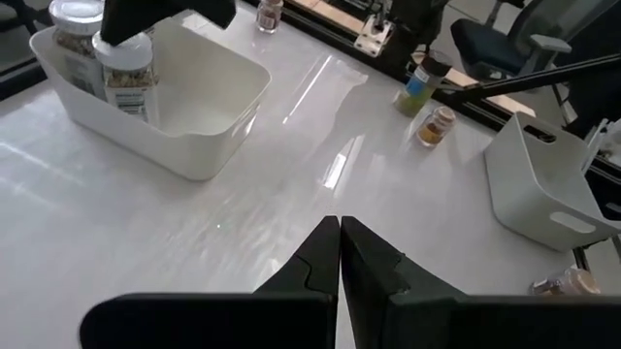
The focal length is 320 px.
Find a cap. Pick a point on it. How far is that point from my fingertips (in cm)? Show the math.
Where the fingertips would meet: at (341, 232), depth ~ 11.0 cm
Cap: at (437, 63), depth ~ 46.7 cm
Ahead = object depth - fingertip depth = 46.7 - 11.0 = 35.7 cm
Right of the fingertips ~ 17.6 cm
Down from the fingertips ~ -18.9 cm
Total distance = sqrt(ahead**2 + right**2 + down**2) = sqrt(35.7**2 + 17.6**2 + (-18.9)**2) = 44.1 cm
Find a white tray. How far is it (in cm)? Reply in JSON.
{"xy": [212, 86], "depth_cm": 38.5}
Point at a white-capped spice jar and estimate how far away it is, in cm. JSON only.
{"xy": [126, 58], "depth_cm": 27.0}
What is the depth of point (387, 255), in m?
0.074
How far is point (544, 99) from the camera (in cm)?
284.7
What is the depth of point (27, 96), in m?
0.332
